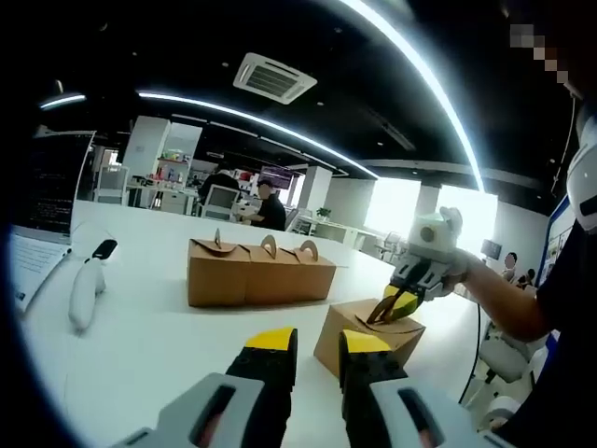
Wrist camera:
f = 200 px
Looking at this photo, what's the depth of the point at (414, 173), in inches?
167.8 in
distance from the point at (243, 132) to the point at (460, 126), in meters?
4.551 m
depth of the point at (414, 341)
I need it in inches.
7.7 in
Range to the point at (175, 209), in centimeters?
234.5 cm
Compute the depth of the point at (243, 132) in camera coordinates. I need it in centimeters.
415.5 cm
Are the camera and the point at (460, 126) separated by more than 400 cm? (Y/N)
N
